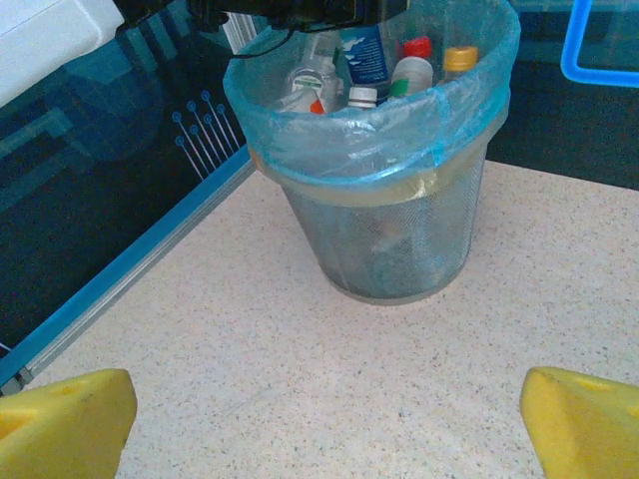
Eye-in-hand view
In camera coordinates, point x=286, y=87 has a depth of 437 millimetres.
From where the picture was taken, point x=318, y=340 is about 483 millimetres away.
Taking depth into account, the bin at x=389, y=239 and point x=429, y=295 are 134 millimetres apart.
